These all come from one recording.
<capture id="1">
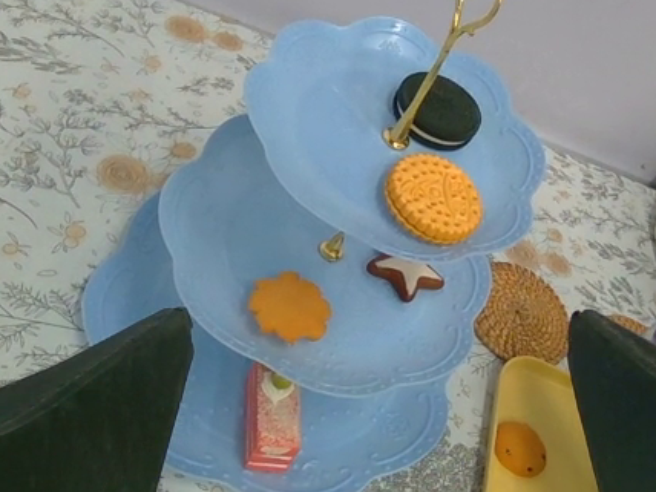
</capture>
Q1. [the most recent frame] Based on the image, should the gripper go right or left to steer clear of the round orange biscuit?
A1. Left.

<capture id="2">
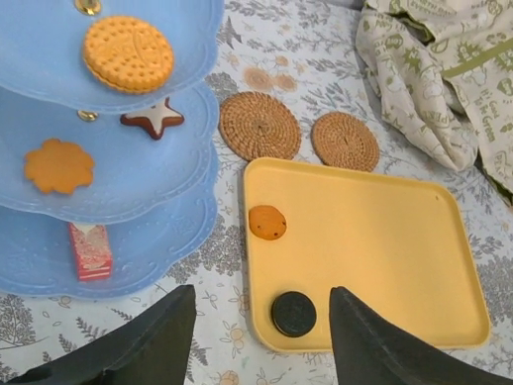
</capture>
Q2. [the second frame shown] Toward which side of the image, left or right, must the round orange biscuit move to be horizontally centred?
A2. Right.

